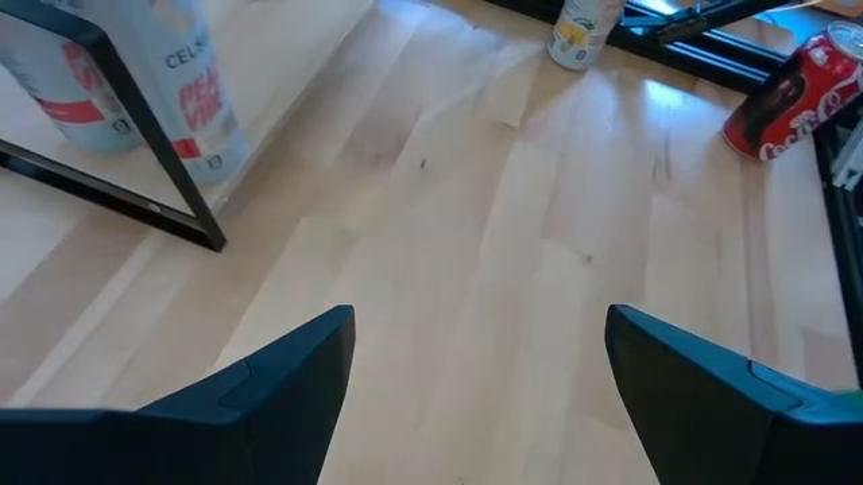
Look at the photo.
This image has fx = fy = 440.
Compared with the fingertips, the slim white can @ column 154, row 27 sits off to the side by 13.7 centimetres left.
